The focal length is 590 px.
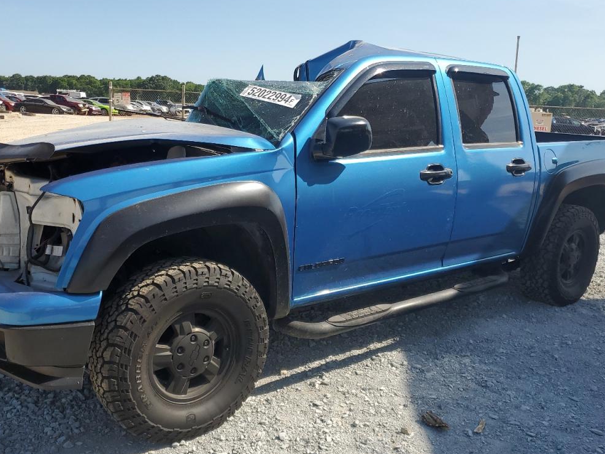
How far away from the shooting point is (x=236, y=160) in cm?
293

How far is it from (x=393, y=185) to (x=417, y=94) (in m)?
0.72

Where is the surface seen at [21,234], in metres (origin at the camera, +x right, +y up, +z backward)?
(-1.37, -0.04, -2.82)

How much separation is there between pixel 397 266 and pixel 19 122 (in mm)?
22875

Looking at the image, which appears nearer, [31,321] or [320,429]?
[31,321]

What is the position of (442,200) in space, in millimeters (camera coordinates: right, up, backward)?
(897, 170, -3825)

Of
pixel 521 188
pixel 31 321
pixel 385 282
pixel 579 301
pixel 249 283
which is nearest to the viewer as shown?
pixel 31 321

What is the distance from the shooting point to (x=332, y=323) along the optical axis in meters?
3.40

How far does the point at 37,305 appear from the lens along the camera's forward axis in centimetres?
238

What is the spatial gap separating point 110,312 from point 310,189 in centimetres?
122

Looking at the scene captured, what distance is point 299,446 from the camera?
2910 millimetres

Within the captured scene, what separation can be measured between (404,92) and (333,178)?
0.91 meters

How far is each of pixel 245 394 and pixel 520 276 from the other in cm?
295

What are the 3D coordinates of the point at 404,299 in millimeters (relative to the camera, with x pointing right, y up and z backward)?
(771, -550, -4502)

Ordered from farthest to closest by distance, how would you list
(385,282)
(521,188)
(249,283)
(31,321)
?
1. (521,188)
2. (385,282)
3. (249,283)
4. (31,321)

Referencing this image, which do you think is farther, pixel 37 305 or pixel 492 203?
pixel 492 203

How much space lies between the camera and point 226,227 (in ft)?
10.1

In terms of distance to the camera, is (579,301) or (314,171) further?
(579,301)

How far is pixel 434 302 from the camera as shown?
399cm

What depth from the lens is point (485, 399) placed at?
3505 millimetres

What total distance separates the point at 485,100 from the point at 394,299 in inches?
62.9

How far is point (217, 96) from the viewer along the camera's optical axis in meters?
3.94

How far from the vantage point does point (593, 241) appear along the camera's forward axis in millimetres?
5154
